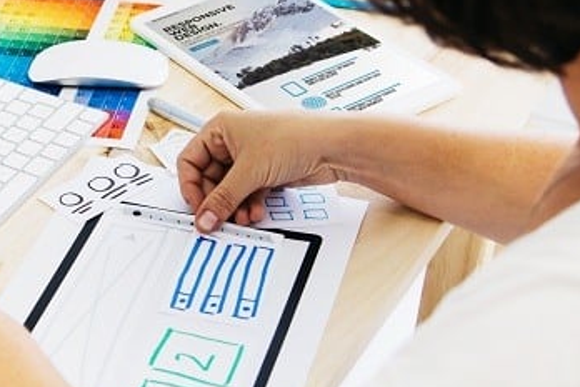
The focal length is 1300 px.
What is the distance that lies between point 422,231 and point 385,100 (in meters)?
0.19

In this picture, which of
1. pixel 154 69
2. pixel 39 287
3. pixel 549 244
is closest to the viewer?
pixel 549 244

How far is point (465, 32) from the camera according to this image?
2.35 ft

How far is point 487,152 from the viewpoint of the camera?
3.38 ft

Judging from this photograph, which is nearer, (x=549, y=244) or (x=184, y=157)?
(x=549, y=244)

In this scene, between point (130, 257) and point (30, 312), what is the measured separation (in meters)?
0.09

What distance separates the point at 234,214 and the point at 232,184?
0.03m

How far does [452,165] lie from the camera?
3.37ft

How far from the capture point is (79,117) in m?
1.13

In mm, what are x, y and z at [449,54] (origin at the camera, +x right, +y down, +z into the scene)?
(151, -133, 1258)

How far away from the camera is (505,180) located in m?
1.01

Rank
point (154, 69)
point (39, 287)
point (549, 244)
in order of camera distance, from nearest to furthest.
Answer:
point (549, 244), point (39, 287), point (154, 69)

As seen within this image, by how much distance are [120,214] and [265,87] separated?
0.23 meters

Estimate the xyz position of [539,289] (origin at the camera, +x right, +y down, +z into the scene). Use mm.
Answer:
(117, 45, 636)

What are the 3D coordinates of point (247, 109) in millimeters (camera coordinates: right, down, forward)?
(-37, -74, 1138)

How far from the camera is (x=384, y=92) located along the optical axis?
1194 millimetres

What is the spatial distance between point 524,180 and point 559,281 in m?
0.39

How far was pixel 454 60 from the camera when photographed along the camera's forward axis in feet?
4.14

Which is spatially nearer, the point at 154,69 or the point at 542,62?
the point at 542,62

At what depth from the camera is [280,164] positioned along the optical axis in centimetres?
102

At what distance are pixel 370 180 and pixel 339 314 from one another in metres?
0.14

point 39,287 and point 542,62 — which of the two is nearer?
point 542,62

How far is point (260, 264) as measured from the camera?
3.20 ft
